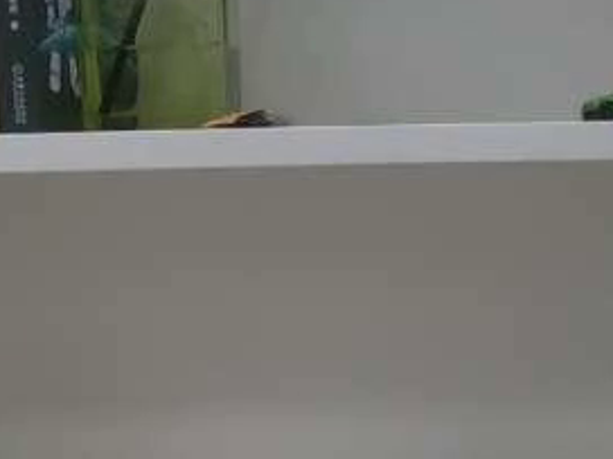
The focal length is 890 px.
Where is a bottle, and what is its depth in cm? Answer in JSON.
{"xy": [158, 32], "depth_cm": 51.4}
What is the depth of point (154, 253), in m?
0.666
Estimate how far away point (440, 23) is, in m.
0.635
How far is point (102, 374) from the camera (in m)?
0.684
